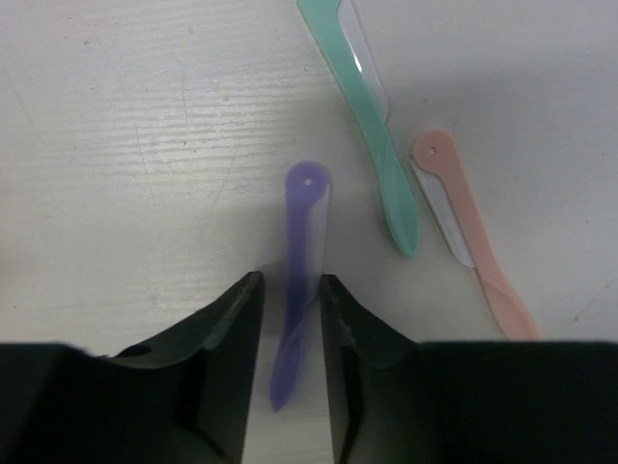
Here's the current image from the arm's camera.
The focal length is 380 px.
Say the depth of the spot at [17, 243]. Answer in a sentence.
From the viewpoint of this photo, the spot at [17, 243] is 14.4 cm away.
For this image, is the white table at [117, 116] less than 7 cm away from the camera?
No
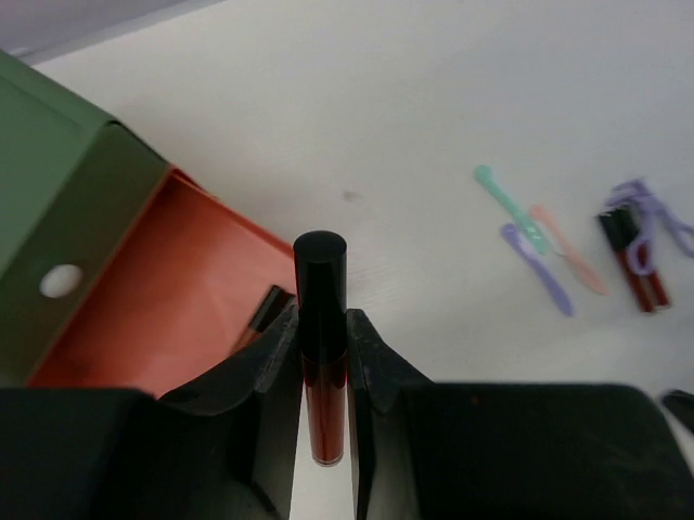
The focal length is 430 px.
Say the depth of the black cap at [321, 298]. Answer in a sentence.
From the viewpoint of this photo, the black cap at [321, 298] is 11.8 cm away.
For this image, is the pulled-out orange drawer at [153, 294] less than 50 cm away from the camera?
Yes
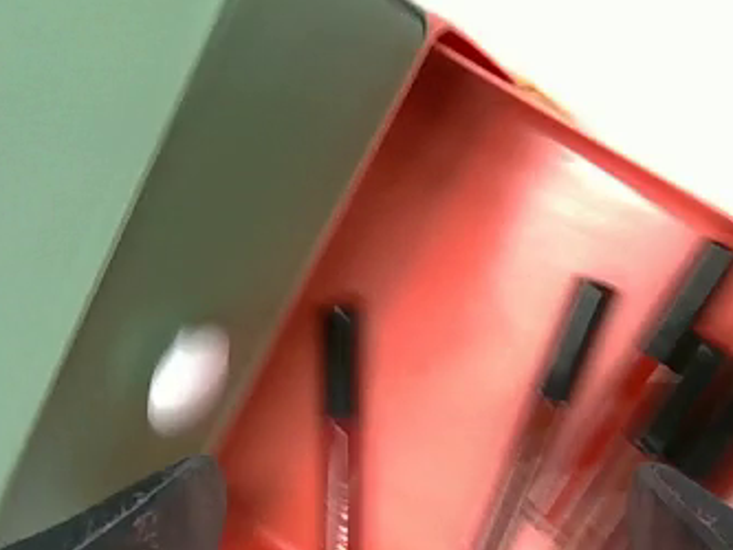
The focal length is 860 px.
Say the depth of the spot at [177, 174]. Answer in a sentence.
From the viewpoint of this photo, the spot at [177, 174] is 16.6 cm away.
For this image, is the spot at [610, 141] less than 54 cm away from the camera?
Yes
